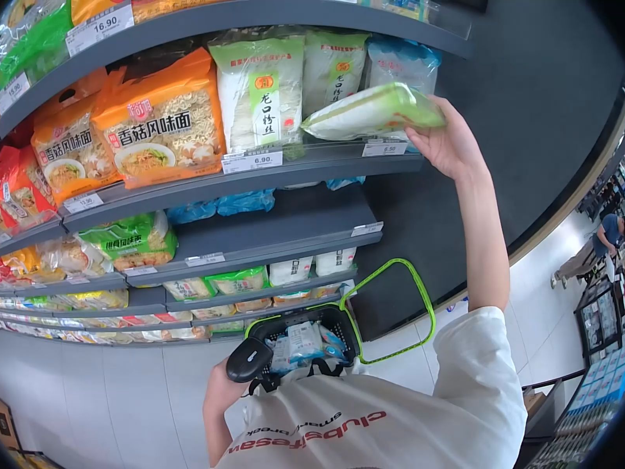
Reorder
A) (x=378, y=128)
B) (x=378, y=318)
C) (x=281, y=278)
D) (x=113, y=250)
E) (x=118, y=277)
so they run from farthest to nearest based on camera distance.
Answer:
(x=378, y=318), (x=281, y=278), (x=118, y=277), (x=113, y=250), (x=378, y=128)

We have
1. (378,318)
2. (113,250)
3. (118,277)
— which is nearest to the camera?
(113,250)

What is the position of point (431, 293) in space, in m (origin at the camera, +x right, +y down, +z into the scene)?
(0.436, 0.216, 0.776)

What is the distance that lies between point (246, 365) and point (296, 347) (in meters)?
0.816

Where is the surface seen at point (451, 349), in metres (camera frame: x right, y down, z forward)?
(0.208, 0.170, 0.281)

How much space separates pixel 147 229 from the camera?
0.457 metres

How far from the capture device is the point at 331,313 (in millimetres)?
1244

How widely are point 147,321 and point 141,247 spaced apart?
70.9 centimetres

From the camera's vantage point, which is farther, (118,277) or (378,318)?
(378,318)

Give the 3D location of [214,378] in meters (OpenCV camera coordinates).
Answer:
(-0.179, 0.272, 0.361)

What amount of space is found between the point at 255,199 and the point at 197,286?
1.238ft

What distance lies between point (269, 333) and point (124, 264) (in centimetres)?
93.6

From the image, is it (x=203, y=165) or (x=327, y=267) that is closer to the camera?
(x=203, y=165)

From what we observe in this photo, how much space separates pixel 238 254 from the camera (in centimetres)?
62.9

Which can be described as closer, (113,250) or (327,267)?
(113,250)

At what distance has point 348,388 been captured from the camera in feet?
1.179

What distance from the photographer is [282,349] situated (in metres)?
1.222

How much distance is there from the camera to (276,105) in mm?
318

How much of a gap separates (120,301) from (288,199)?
814 mm

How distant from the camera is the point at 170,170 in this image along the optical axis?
0.329 meters

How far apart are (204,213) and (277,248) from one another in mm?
245

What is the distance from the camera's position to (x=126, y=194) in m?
0.331

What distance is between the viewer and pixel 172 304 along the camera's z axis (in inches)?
31.58
